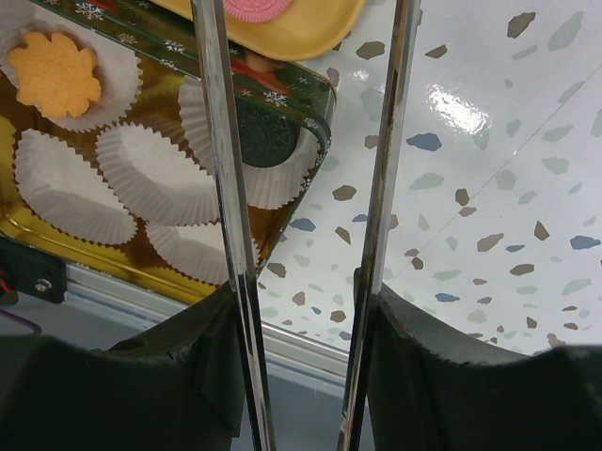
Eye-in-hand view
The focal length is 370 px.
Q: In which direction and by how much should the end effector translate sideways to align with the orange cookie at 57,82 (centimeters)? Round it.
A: 13 centimeters left
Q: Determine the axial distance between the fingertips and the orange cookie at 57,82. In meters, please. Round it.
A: 0.10 meters
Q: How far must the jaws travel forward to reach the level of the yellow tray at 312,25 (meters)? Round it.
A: 0.11 meters
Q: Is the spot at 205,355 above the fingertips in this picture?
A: no
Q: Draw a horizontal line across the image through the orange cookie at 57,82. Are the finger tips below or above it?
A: below
